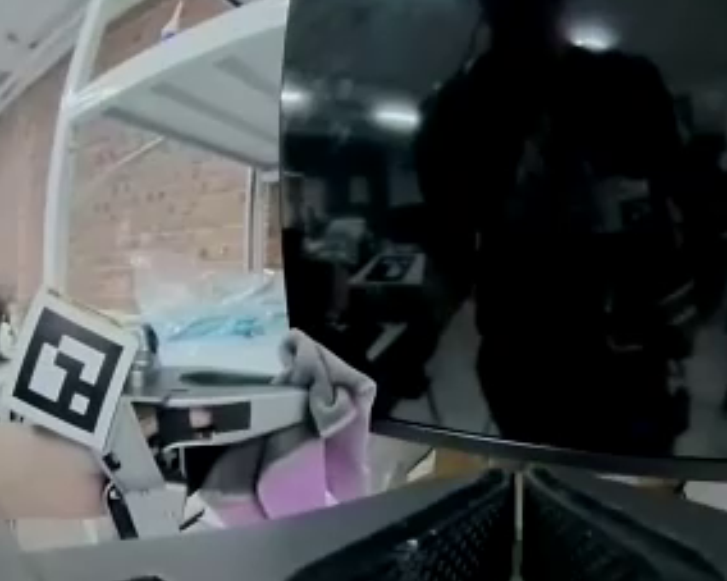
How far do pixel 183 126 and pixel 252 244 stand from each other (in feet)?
1.458

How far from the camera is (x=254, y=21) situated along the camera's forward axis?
44.8 cm

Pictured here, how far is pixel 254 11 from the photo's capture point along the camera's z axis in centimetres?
44.8

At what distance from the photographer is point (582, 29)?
16.3 centimetres

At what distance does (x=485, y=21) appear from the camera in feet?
0.655

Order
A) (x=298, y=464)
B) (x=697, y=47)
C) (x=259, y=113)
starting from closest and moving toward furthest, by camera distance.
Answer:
1. (x=697, y=47)
2. (x=298, y=464)
3. (x=259, y=113)

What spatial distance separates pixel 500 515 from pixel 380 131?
23.9 cm

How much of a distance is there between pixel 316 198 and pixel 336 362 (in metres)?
0.123

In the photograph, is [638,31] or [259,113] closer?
[638,31]

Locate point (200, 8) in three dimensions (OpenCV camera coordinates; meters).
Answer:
(-0.766, -1.135, 1.490)

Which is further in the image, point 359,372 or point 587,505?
point 359,372

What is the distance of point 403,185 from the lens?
9.91 inches

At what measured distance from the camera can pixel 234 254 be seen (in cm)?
132.7

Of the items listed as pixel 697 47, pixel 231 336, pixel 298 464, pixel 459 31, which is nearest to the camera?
pixel 697 47

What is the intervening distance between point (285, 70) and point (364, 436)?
303 mm

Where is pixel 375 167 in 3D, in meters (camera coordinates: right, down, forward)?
(0.005, -0.083, 0.265)

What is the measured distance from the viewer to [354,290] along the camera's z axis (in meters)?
0.290

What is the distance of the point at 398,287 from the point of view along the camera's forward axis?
0.264m

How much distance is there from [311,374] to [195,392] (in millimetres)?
78

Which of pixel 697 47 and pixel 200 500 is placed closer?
pixel 697 47

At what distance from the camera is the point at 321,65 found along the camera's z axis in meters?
0.290

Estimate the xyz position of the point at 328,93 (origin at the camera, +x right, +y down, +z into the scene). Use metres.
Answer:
(-0.033, -0.147, 0.286)

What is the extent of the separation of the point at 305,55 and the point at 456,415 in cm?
29.9
